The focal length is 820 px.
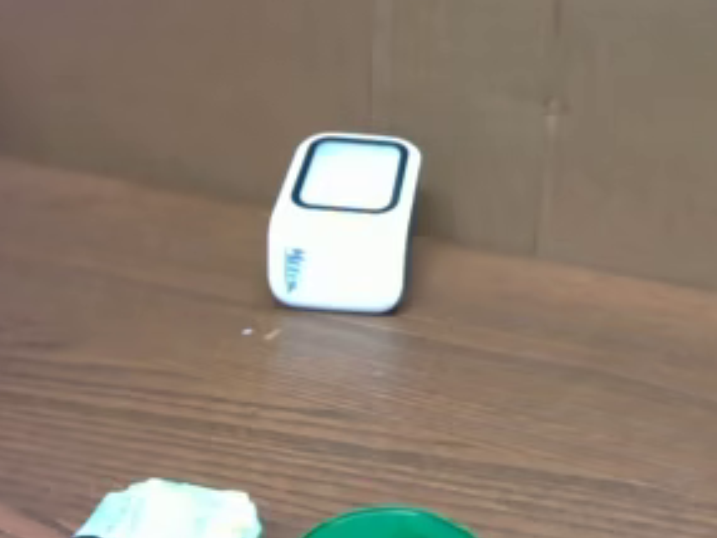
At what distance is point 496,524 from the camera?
0.366 meters

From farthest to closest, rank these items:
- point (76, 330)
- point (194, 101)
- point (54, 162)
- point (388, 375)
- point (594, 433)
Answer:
point (54, 162)
point (194, 101)
point (76, 330)
point (388, 375)
point (594, 433)

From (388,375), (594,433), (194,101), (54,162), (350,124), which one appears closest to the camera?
(594,433)

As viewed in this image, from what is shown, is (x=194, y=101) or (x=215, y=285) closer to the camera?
(x=215, y=285)

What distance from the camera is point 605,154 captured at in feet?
1.910

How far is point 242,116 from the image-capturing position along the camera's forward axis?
72.6 centimetres

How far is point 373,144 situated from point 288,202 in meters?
0.082

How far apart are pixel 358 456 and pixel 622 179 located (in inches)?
11.89

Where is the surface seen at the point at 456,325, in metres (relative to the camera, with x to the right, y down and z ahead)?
(0.066, 0.038, 0.539)

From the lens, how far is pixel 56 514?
1.272 feet

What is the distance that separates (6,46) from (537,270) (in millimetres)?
536

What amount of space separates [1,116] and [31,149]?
41 mm

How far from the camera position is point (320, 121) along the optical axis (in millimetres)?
690

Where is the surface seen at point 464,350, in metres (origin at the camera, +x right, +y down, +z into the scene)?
(0.067, 0.051, 0.507)

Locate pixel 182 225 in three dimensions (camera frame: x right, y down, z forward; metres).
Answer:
(-0.137, -0.035, 0.702)

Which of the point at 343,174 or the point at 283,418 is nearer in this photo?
the point at 283,418

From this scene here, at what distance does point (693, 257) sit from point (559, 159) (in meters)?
0.125

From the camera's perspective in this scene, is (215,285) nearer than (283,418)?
No

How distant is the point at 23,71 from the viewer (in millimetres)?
825

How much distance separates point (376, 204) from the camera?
55.0 centimetres

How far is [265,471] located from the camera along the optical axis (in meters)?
0.408

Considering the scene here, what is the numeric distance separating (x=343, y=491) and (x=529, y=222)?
313mm

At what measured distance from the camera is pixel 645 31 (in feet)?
1.760
